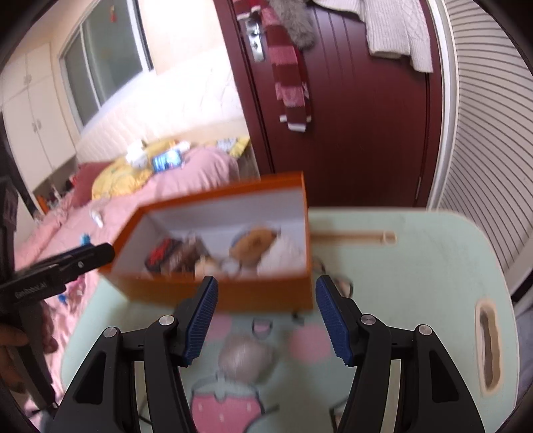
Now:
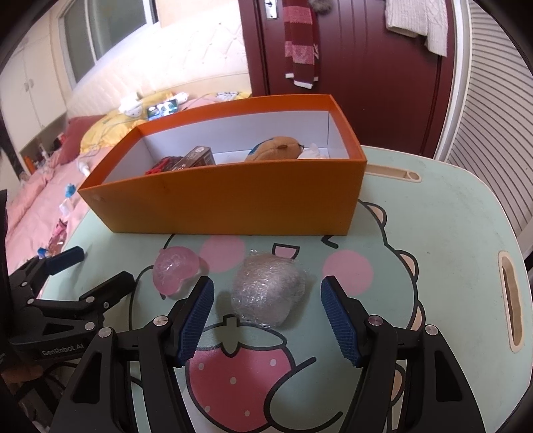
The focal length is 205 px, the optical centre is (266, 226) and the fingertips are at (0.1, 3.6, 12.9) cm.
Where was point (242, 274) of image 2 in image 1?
[226, 348]
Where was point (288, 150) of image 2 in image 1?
[262, 244]
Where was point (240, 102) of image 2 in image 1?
[223, 185]
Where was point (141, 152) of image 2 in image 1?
[146, 227]
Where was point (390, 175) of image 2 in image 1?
[364, 243]
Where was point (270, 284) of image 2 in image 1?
[247, 356]
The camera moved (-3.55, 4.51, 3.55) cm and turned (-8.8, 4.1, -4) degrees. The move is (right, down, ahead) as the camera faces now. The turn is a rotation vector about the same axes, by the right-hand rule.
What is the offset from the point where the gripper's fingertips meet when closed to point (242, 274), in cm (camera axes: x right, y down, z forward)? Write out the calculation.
Same point in image 1: (226, 348)
Lens distortion: too large to triangulate
Depth by eye ≈ 10.9 cm
Right of the camera = (x - centre x) · depth / focal length = (242 - 266) · 10.9 / 205 = -1.3 cm
Down from the camera = (y - centre y) · depth / focal length = (274 - 226) · 10.9 / 205 = 2.6 cm
From the fingertips = (right, down, depth) - fingertips = (-1.3, 2.6, 10.9) - (0.1, 3.6, 12.9) = (-1.4, -1.0, -2.0) cm
Between the fingers? maybe
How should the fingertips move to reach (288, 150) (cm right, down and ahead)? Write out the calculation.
Same point in image 1: (262, 244)
Lens distortion: small
Corrected for the turn = (262, 244) rotated by (8.8, -4.1, 4) degrees = (247, 212)
Disparity in y = 212 - 150 = 62 px
Pixels from centre = 212 - 226 = -14 px
Depth = (focal length · move down - pixels from centre · move ahead) / disparity = (205 · 4.51 - (-14) · 3.55) / 62 = (924.55 - (-49.7)) / 62 = 974.25 / 62 = 15.7 cm
Right of the camera ≈ 1.8 cm
Down from the camera ≈ -6.2 cm
From the fingertips = (right, down, depth) - fingertips = (1.8, -6.2, 15.7) - (0.1, 3.6, 12.9) = (1.7, -9.8, 2.8) cm
Between the fingers? no
